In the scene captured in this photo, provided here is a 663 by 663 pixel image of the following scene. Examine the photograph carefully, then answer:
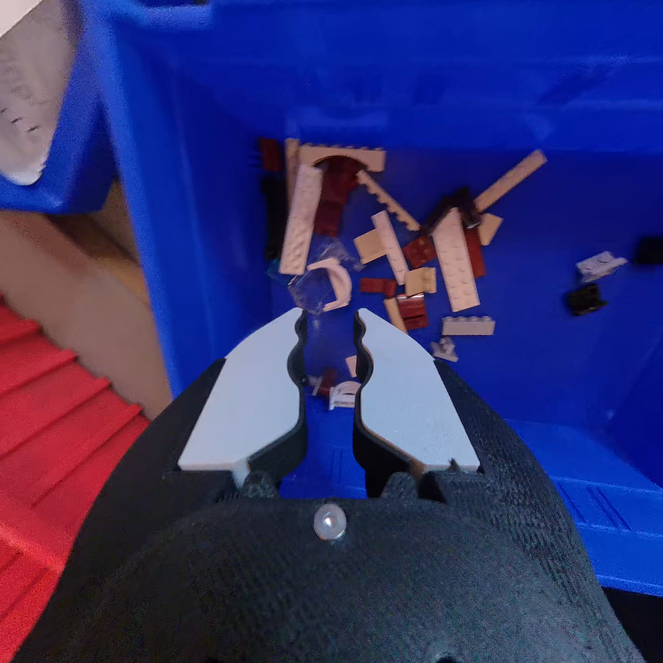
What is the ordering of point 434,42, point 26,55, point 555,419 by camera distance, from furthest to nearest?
point 555,419 → point 26,55 → point 434,42

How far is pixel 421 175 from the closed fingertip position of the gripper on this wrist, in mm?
100

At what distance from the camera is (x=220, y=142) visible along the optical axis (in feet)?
0.41

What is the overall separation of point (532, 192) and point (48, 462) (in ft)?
1.09

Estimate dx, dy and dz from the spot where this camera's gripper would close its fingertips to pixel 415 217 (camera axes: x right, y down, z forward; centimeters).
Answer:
(5.3, -6.2, 2.8)

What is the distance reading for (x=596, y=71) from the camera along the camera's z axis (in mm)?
87

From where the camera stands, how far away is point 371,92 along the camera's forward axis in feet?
0.35

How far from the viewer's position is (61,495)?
169 millimetres

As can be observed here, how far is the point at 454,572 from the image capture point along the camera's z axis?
44mm

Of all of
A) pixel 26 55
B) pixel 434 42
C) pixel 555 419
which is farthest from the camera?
pixel 555 419

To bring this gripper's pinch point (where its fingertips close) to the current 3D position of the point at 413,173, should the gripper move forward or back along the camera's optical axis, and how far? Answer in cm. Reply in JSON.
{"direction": "forward", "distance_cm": 1.9}

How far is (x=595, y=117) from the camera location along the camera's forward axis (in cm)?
11.5

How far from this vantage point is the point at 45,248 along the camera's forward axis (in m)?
0.19

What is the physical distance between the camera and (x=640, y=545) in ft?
0.49

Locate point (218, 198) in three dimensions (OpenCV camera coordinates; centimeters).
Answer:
(-5.3, -6.2, 13.0)

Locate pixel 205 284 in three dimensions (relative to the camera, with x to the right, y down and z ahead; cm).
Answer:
(-5.9, -2.2, 13.0)

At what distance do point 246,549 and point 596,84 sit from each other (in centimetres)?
16.5

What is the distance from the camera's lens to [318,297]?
19.8 centimetres

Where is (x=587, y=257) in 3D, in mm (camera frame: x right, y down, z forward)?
(155, -45, 169)

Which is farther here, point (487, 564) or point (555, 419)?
point (555, 419)

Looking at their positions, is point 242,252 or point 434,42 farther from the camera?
point 242,252

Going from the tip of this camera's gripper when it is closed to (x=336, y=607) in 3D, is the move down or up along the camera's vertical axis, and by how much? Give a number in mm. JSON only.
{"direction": "down", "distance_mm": 49}

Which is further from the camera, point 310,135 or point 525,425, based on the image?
point 525,425

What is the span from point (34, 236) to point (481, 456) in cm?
27.6

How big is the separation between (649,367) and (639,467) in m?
0.07

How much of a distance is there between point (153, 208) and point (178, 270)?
0.02m

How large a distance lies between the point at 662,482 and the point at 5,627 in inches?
21.95
